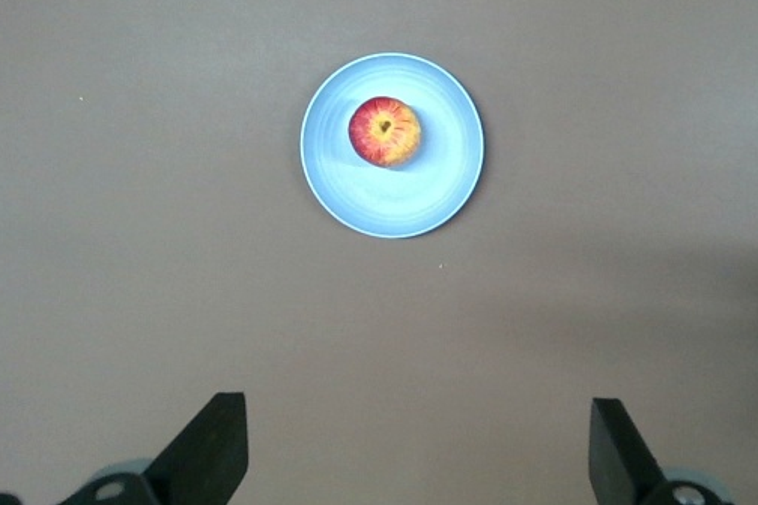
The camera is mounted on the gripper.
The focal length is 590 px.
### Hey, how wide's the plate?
19.9 centimeters

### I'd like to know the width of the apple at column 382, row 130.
7.1 centimeters

